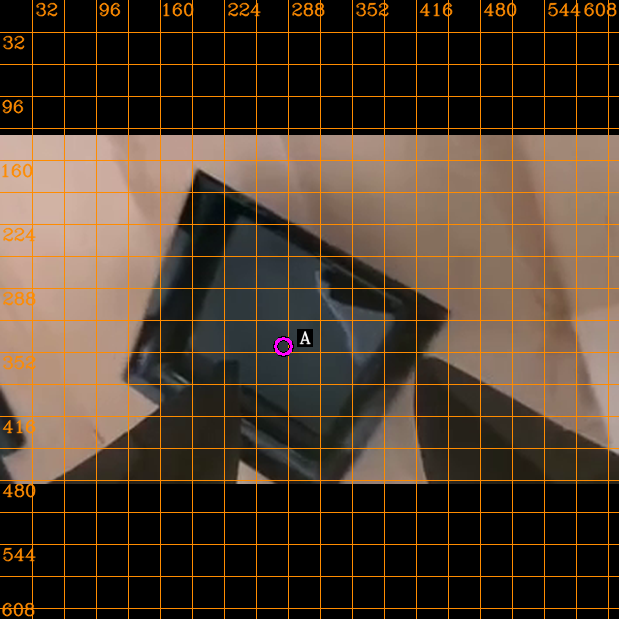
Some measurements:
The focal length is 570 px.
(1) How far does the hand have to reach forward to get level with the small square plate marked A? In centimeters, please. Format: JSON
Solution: {"answer_cm": 3.0}
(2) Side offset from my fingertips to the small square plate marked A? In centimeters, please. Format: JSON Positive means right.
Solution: {"right_cm": -1.0}
